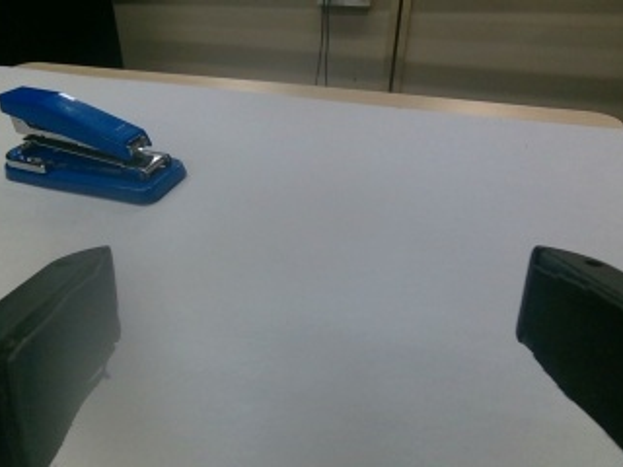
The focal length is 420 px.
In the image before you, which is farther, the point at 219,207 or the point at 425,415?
the point at 219,207

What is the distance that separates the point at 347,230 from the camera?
24.8cm

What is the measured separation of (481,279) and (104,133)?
23.9 centimetres

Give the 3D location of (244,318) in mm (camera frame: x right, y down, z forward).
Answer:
(-31, 39, 194)

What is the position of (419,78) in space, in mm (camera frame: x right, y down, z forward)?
(355, -514, 1434)

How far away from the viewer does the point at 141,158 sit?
0.277 m

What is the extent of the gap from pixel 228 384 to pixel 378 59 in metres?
1.432

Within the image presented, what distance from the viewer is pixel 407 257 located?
229 mm

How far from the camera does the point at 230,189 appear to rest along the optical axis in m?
0.283

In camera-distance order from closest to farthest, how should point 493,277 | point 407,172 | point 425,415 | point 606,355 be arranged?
point 606,355
point 425,415
point 493,277
point 407,172

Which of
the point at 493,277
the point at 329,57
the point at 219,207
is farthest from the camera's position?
the point at 329,57

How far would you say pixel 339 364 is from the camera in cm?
17.5

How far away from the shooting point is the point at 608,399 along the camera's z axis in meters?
0.075

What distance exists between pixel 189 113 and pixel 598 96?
1375mm

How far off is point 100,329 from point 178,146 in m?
0.280

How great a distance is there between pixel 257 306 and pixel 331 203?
97 mm

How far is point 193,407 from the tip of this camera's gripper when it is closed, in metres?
0.087

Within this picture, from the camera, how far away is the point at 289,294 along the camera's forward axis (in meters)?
0.206

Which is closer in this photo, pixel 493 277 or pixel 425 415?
pixel 425 415

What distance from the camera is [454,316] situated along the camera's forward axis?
19.7 centimetres

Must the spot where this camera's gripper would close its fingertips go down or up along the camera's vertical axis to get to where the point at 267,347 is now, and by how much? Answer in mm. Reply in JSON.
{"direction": "down", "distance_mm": 43}

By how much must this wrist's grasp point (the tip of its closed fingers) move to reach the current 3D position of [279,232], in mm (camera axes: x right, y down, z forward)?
(-19, -7, 133)

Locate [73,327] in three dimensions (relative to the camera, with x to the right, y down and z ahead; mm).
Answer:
(-41, 16, 69)

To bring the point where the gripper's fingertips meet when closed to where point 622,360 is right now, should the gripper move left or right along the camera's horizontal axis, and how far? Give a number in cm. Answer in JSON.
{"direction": "right", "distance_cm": 5.0}

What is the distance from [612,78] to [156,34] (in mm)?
1472

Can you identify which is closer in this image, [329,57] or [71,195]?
[71,195]

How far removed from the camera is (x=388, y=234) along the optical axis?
245 millimetres
